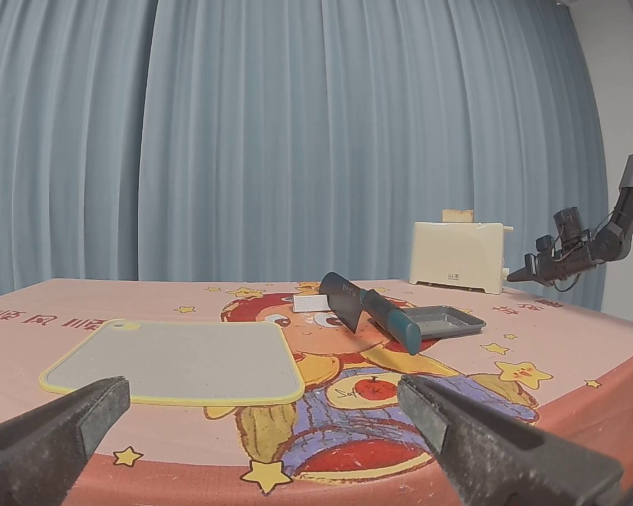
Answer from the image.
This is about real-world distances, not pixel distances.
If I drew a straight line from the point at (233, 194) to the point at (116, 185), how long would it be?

~49.3 centimetres

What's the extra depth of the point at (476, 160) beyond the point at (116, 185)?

~45.1 centimetres

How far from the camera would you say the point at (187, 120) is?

~104.9 centimetres

